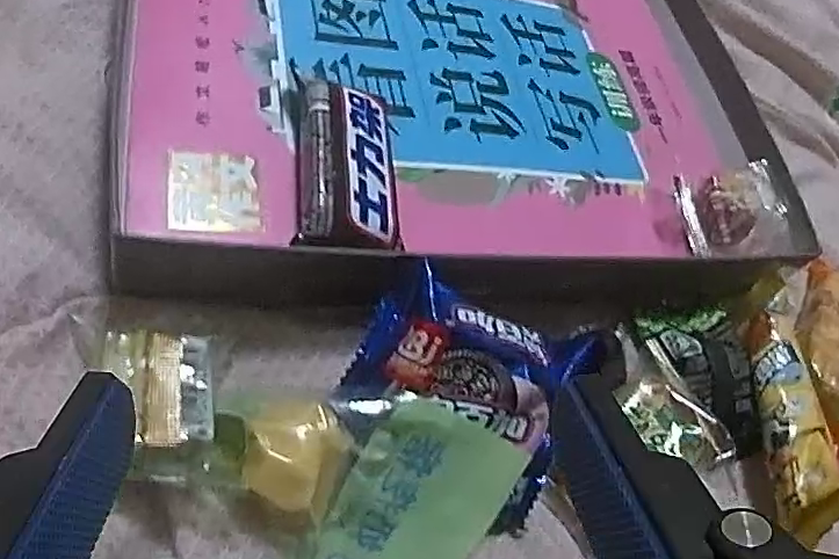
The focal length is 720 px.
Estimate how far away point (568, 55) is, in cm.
34.5
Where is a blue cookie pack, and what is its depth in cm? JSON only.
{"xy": [458, 367], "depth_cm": 19.8}
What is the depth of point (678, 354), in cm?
24.4
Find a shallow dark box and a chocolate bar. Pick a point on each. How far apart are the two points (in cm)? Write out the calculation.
Shallow dark box: pixel (720, 53), depth ≈ 35.3 cm
Chocolate bar: pixel (348, 164), depth ≈ 23.5 cm
Gap across the image ≈ 21.6 cm
Depth gap = 35.3 − 23.5 = 11.8 cm
Distance = √(gap across the image² + depth gap²) = √(21.6² + 11.8²) = 24.6 cm
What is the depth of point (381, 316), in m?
0.208
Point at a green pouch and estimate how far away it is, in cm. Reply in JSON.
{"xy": [400, 535], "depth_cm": 18.7}
